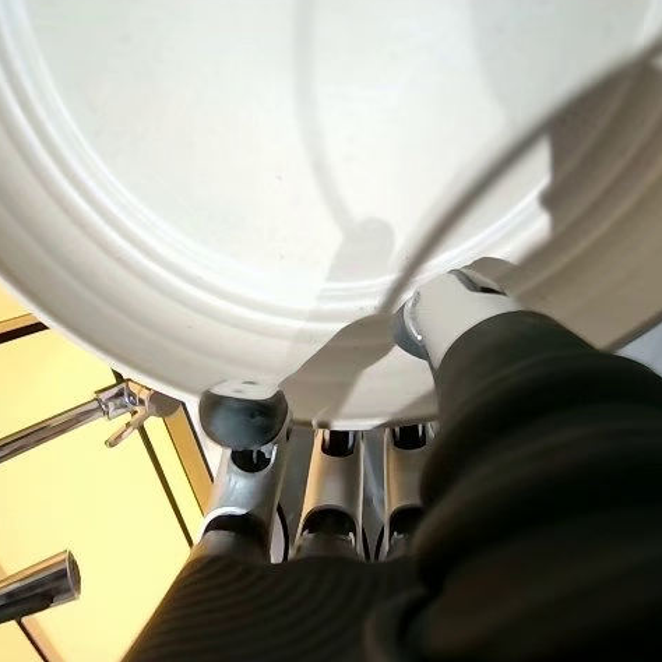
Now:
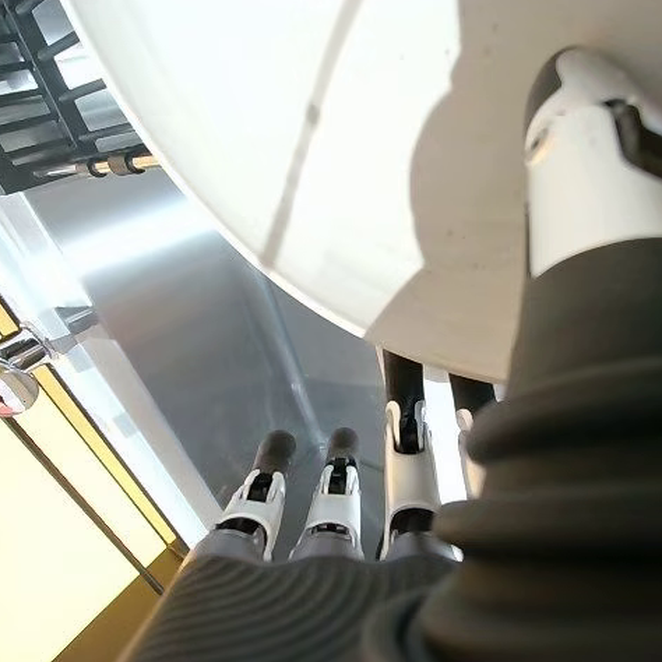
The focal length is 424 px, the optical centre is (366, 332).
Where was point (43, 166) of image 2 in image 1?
hidden
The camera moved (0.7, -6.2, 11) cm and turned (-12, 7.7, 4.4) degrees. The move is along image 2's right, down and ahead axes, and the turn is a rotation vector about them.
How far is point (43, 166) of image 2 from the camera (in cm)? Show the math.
In image 1: hidden, so can't triangulate
Depth by eye ≈ 33.3 cm
